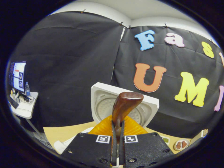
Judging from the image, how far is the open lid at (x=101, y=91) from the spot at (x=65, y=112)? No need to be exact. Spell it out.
Forty-two inches
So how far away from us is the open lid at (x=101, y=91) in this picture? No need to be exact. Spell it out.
Nine inches
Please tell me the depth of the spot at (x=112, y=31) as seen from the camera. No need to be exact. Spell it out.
Thirty-one inches
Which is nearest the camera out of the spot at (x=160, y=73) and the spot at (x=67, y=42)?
The spot at (x=160, y=73)
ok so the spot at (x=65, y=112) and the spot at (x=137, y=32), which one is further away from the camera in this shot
The spot at (x=65, y=112)
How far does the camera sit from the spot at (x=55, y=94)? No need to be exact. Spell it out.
Thirty-two inches
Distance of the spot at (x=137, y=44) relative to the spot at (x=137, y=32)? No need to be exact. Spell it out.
Nine inches
